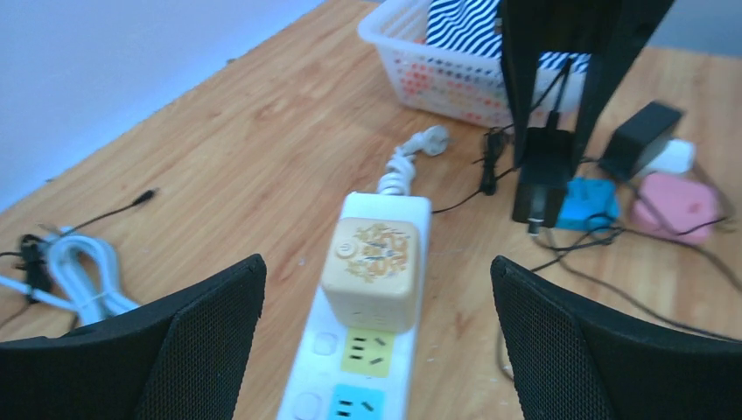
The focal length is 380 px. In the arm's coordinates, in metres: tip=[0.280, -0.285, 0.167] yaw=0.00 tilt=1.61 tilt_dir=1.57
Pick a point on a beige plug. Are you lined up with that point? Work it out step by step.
Beige plug: at (369, 273)
Going straight down, the gripper lands at: (405, 375)
Gap right in the image ≈ -0.015 m
Gap up in the image ≈ 0.039 m
Image right, in the arm's axes = (cos(yaw), sin(yaw)) = (cos(0.00), sin(0.00)) = (1.000, 0.000)
Image up, in the arm's axes = (-sin(yaw), cos(yaw)) = (0.000, 1.000)
Move = gap right * image right + gap up * image up = -0.015 * (1.000, 0.000) + 0.039 * (0.000, 1.000) = (-0.015, 0.039) m
New position = tip + move = (0.280, -0.285) + (-0.015, 0.039) = (0.265, -0.246) m
Distance to move = sqrt((-0.015)^2 + 0.039^2) = 0.042 m
Lined up (within 0.02 m)? 0.042 >= 0.02, so no
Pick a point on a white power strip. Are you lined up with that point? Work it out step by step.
White power strip: at (328, 394)
Going straight down, the gripper lands at: (405, 375)
Gap right in the image ≈ -0.049 m
Gap up in the image ≈ -0.011 m
Image right, in the arm's axes = (cos(yaw), sin(yaw)) = (cos(0.00), sin(0.00)) = (1.000, 0.000)
Image up, in the arm's axes = (-sin(yaw), cos(yaw)) = (0.000, 1.000)
Move = gap right * image right + gap up * image up = -0.049 * (1.000, 0.000) + (-0.011) * (0.000, 1.000) = (-0.049, -0.011) m
New position = tip + move = (0.280, -0.285) + (-0.049, -0.011) = (0.231, -0.296) m
Distance to move = sqrt((-0.049)^2 + (-0.011)^2) = 0.050 m
Lined up (within 0.02 m)? 0.050 >= 0.02, so no
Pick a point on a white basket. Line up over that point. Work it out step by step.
White basket: at (446, 82)
Going straight down, the gripper lands at: (405, 375)
Gap right in the image ≈ 0.056 m
Gap up in the image ≈ 0.288 m
Image right, in the arm's axes = (cos(yaw), sin(yaw)) = (cos(0.00), sin(0.00)) = (1.000, 0.000)
Image up, in the arm's axes = (-sin(yaw), cos(yaw)) = (0.000, 1.000)
Move = gap right * image right + gap up * image up = 0.056 * (1.000, 0.000) + 0.288 * (0.000, 1.000) = (0.056, 0.288) m
New position = tip + move = (0.280, -0.285) + (0.056, 0.288) = (0.336, 0.003) m
Distance to move = sqrt(0.056^2 + 0.288^2) = 0.293 m
Lined up before the move (within 0.02 m)? 0.293 >= 0.02, so no
